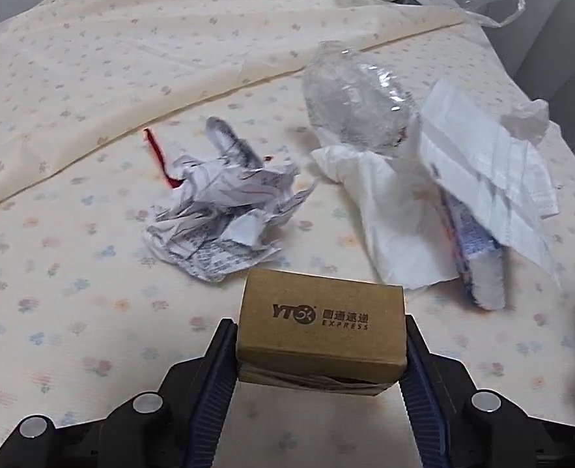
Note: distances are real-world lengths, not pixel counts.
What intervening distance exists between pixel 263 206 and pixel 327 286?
56 millimetres

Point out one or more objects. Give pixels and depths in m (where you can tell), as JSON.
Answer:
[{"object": "crushed clear plastic bottle", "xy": [357, 103]}, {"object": "small brown cardboard box", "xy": [323, 331], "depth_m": 0.104}]

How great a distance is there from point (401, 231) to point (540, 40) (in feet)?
2.540

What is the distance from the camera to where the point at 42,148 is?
0.214m

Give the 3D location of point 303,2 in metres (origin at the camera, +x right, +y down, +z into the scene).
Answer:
(0.018, -0.320, 0.490)

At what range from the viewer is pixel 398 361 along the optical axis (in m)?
0.100

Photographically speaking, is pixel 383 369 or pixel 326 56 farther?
pixel 326 56

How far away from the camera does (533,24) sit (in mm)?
656

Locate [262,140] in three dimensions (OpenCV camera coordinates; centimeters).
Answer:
(-1.7, -6.2, 26.3)

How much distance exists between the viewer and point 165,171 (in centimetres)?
23.1

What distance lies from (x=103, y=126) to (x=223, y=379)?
0.671 ft

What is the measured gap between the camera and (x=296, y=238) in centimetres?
21.0

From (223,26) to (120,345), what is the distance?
13.24 inches

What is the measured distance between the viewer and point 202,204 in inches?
6.29

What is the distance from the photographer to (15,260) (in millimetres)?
177

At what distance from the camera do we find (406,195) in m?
0.194

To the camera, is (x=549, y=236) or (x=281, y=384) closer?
(x=281, y=384)

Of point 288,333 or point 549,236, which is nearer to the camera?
point 288,333
